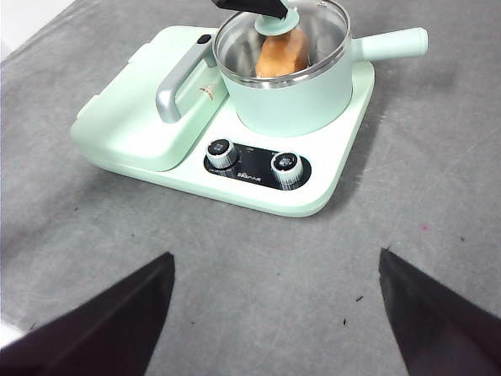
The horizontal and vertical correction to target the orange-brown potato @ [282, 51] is 7 mm right and 44 mm up.
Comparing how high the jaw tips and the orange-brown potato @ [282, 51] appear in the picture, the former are lower.
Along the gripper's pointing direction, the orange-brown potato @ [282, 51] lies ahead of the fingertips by 336 mm.
